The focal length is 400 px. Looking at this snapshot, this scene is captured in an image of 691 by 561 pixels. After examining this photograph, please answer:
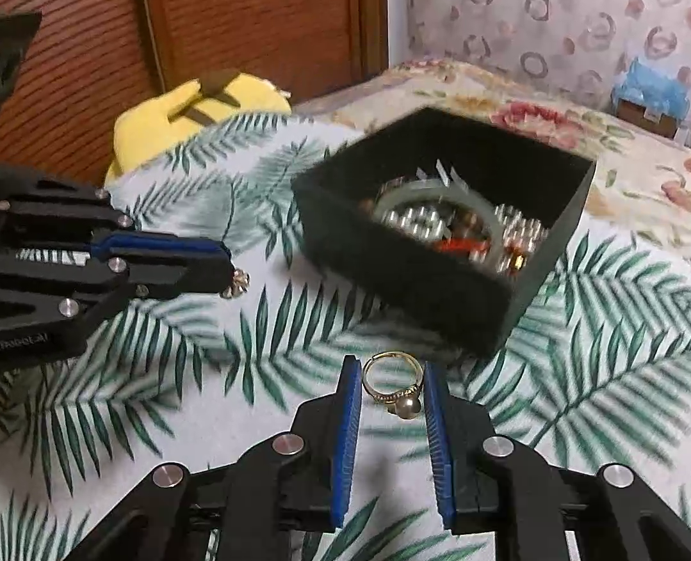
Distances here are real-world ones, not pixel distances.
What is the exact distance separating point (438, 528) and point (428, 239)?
0.482 ft

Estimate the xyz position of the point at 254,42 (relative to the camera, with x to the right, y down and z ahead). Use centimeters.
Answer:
(-26.6, -64.0, 91.5)

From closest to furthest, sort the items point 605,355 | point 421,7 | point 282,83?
1. point 605,355
2. point 282,83
3. point 421,7

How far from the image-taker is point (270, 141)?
368 millimetres

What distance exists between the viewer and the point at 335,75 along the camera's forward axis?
3.950 ft

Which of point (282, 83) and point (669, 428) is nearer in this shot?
point (669, 428)

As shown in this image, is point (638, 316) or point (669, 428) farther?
point (638, 316)

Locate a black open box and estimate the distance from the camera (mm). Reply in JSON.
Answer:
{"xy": [446, 283], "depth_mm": 161}

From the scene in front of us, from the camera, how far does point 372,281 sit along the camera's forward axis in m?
0.207

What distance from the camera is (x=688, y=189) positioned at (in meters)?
0.713

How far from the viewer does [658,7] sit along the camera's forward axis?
39.51 inches

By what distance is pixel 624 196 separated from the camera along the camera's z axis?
2.320 ft

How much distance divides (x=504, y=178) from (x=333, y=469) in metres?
0.223

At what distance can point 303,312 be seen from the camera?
0.700ft

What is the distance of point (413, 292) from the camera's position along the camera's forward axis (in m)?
0.183

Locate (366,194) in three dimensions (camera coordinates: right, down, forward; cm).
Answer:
(1.3, -5.5, 25.0)

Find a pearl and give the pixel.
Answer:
(395, 387)

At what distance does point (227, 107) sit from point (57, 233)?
60.9 cm

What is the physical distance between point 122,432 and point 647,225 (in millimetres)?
880
